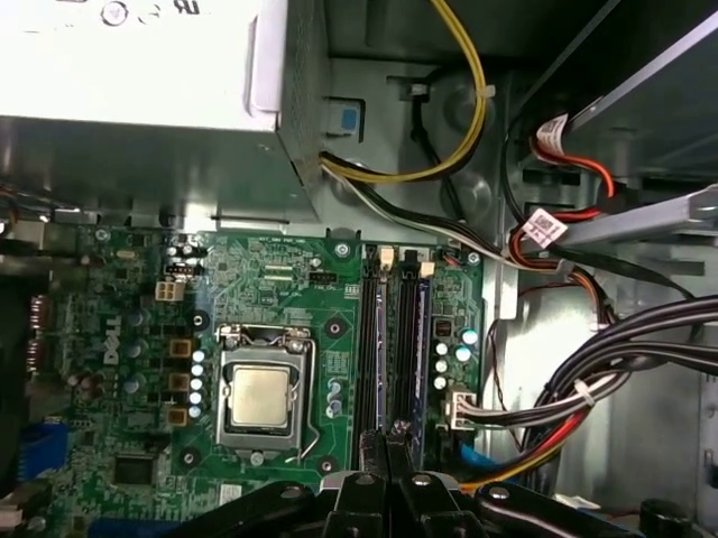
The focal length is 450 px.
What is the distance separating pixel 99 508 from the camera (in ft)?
0.781

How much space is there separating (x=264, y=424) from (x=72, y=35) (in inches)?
7.52

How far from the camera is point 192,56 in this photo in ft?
0.343

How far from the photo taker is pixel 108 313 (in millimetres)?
242

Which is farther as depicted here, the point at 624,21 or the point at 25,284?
the point at 25,284

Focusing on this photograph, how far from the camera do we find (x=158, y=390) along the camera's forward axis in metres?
0.241

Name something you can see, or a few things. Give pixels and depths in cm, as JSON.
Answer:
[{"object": "green board", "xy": [136, 293], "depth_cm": 24.3}, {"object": "socket", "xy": [260, 395], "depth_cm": 23.7}, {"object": "ram", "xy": [383, 337], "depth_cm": 23.8}]

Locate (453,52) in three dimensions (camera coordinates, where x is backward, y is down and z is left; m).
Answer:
(-0.247, -0.125, -0.054)

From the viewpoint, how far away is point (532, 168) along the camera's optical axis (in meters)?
0.250

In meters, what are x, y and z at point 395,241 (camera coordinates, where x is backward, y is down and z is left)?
(-0.255, -0.019, -0.022)

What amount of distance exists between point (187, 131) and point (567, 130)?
0.161 m

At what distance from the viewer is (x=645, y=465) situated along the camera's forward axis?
0.263 m

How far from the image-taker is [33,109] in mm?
104

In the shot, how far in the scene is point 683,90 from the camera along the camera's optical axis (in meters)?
0.148

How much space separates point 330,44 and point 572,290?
0.656 ft

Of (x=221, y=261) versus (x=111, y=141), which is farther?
(x=221, y=261)

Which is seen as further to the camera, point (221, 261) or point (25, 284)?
point (221, 261)

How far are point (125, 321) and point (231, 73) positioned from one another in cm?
18.4
